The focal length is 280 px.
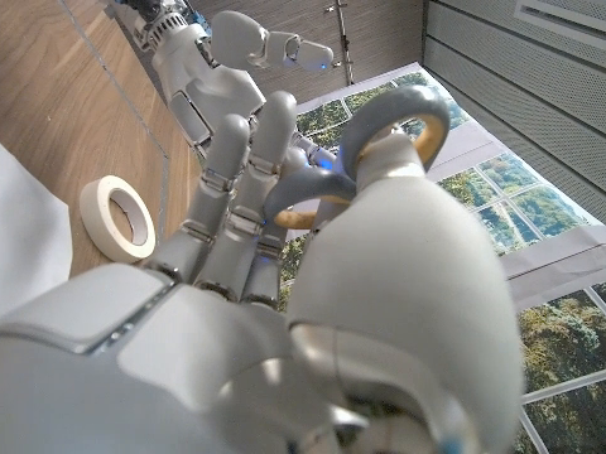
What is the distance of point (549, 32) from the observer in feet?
4.120

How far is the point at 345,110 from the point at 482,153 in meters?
0.495

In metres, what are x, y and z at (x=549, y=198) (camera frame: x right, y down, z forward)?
(0.523, -0.054, 0.597)

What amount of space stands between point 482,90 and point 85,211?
204.4 cm

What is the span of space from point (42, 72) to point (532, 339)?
83.1cm

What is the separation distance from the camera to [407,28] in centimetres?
196.7

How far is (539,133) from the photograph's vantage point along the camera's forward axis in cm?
142.8

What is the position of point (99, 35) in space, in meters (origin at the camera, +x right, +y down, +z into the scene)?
(-0.398, -0.344, 0.558)

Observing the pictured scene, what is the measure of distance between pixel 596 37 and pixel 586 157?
1.425 ft

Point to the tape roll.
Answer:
[120,217]

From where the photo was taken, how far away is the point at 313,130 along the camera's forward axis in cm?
102.9

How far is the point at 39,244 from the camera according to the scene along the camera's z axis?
0.270 meters

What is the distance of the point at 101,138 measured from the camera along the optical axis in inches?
17.62

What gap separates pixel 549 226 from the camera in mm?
565

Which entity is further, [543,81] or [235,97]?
[543,81]

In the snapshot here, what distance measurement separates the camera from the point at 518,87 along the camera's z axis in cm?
147.2

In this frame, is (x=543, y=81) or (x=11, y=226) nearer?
(x=11, y=226)

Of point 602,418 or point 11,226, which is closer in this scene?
point 11,226
